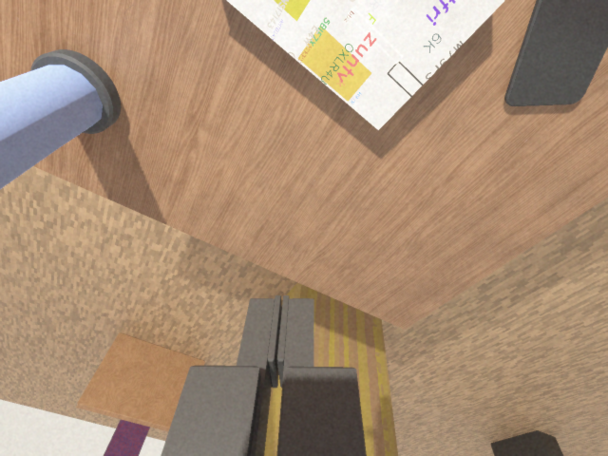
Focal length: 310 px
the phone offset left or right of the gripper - Right 25 cm
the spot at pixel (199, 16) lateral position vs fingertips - Left 10 cm
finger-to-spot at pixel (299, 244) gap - 39 cm
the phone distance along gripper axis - 28 cm
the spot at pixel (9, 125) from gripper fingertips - 30 cm
